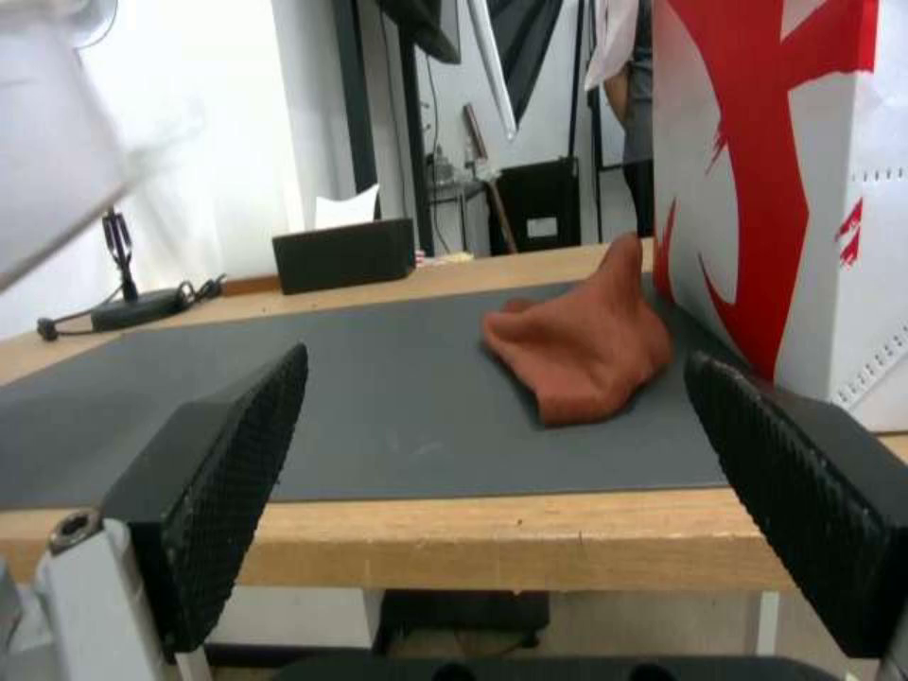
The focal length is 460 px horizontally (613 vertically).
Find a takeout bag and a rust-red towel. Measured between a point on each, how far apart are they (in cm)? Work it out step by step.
Takeout bag: pixel (785, 189), depth ~ 24.6 cm
Rust-red towel: pixel (587, 354), depth ~ 30.3 cm
Gap across the image ~ 11.3 cm
Depth gap = 30.3 - 24.6 = 5.7 cm
Straight-line distance = sqrt(gap across the image**2 + depth gap**2) = sqrt(11.3**2 + 5.7**2) = 12.7 cm
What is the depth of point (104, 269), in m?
1.02
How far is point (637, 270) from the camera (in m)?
0.32
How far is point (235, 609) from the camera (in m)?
1.17
